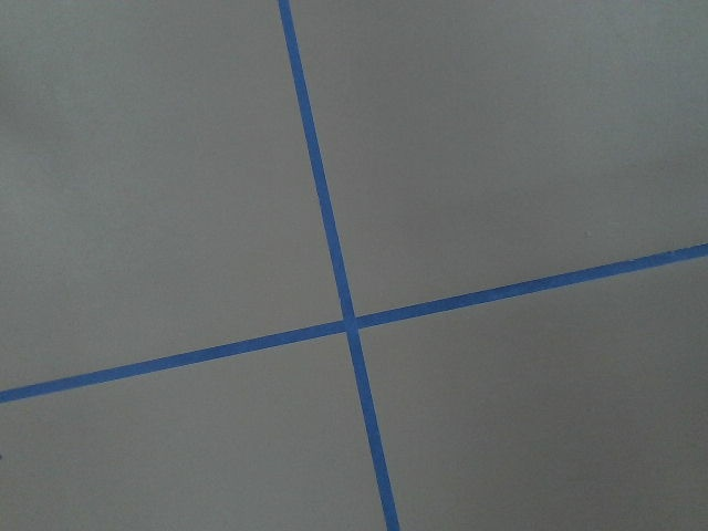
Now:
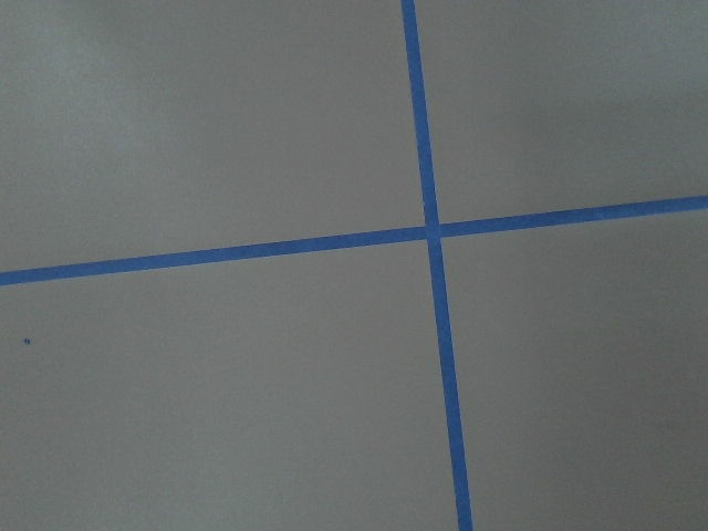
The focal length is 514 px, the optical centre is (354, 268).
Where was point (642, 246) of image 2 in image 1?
[534, 320]
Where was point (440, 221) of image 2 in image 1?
[356, 315]
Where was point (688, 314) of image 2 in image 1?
[582, 377]
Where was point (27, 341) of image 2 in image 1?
[0, 456]
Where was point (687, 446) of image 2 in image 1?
[597, 499]
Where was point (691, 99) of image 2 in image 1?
[562, 186]
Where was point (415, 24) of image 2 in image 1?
[319, 146]
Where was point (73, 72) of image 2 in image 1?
[28, 213]
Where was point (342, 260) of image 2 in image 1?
[272, 358]
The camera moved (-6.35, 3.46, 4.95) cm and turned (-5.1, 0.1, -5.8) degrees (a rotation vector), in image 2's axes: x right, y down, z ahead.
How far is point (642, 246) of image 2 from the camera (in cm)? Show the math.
Same point in image 1: (534, 320)
Lens distortion: small
Corrected for the turn = (534, 320) rotated by (5.1, -0.1, 5.8) degrees = (528, 292)
Disparity in x = 528 - 642 = -114 px
Pixels from centre = 528 - 354 = 174 px
Depth = (focal length · move right - pixels from centre · move ahead) / disparity = (514 · (-6.35) - 174 · 4.95) / (-114) = (-3263.9 - 861.3) / (-114) = -4125.2 / (-114) = 36.2 cm
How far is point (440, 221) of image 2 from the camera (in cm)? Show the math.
Same point in image 1: (356, 315)
Lens distortion: small
Corrected for the turn = (356, 315) rotated by (5.1, -0.1, 5.8) degrees = (353, 269)
Disparity in x = 353 - 440 = -87 px
Pixels from centre = 353 - 354 = -1 px
Depth = (focal length · move right - pixels from centre · move ahead) / disparity = (514 · (-6.35) - (-1) · 4.95) / (-87) = (-3263.9 - (-4.95)) / (-87) = -3258.95 / (-87) = 37.5 cm
